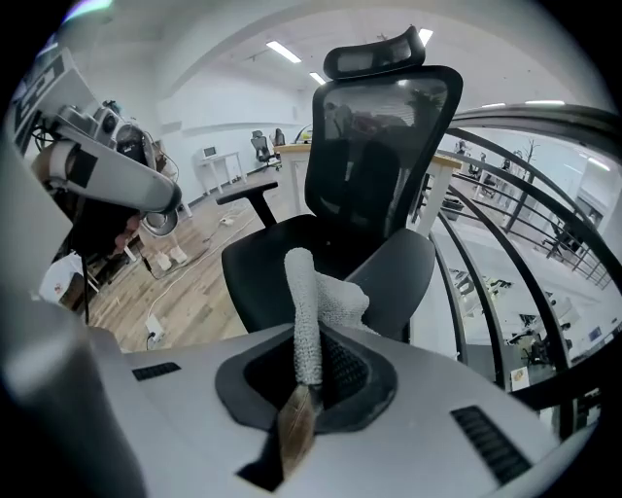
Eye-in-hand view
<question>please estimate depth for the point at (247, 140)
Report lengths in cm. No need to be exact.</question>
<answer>It's about 318 cm away.</answer>
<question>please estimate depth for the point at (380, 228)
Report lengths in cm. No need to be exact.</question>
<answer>It's about 42 cm away.</answer>
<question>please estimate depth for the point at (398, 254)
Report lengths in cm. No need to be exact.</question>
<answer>It's about 19 cm away.</answer>
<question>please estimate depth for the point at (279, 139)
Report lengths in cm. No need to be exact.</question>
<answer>It's about 314 cm away.</answer>
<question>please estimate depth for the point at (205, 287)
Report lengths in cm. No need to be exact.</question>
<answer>It's about 93 cm away.</answer>
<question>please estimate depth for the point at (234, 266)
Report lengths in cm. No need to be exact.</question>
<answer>It's about 45 cm away.</answer>
